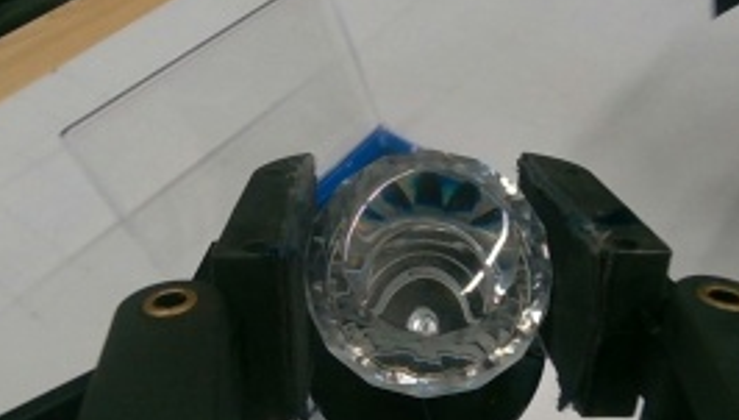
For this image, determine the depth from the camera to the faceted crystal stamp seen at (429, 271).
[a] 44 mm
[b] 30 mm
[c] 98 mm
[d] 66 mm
[c] 98 mm

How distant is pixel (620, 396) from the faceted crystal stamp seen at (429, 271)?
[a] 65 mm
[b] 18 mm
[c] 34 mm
[c] 34 mm

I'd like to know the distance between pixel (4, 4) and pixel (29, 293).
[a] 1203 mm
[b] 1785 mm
[b] 1785 mm

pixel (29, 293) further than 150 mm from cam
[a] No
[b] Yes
[b] Yes

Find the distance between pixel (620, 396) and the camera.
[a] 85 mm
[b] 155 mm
[a] 85 mm

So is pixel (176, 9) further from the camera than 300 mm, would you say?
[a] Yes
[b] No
[a] Yes

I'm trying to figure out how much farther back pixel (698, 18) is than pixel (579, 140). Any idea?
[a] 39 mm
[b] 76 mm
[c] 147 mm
[b] 76 mm

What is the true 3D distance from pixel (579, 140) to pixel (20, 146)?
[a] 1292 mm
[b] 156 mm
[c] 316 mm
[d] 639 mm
[c] 316 mm

